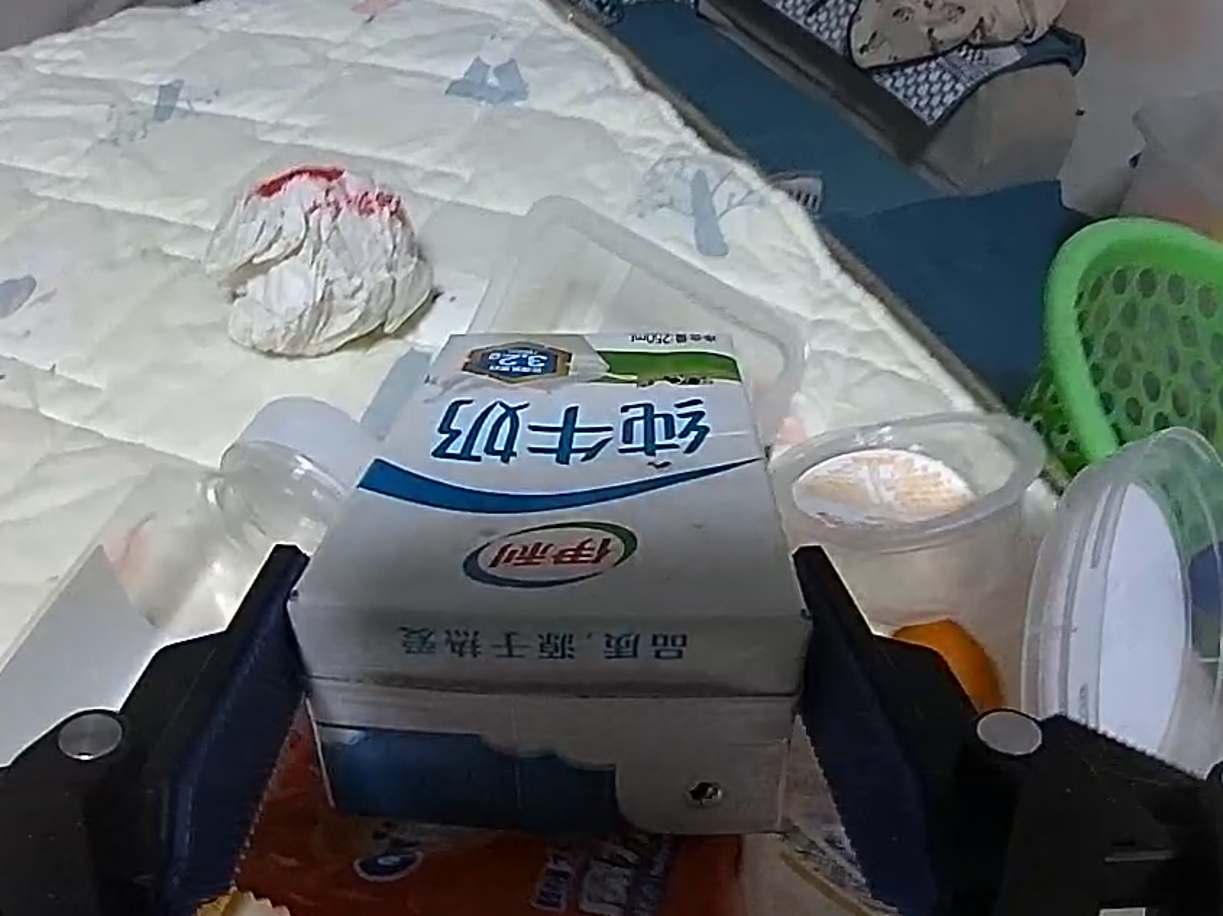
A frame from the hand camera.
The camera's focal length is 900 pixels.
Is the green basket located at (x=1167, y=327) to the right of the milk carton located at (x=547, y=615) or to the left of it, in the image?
right
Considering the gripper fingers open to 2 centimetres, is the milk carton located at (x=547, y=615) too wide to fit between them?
yes
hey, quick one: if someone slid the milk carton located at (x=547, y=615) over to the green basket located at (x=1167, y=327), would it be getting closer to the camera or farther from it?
farther
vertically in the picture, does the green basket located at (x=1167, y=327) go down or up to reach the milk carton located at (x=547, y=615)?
down
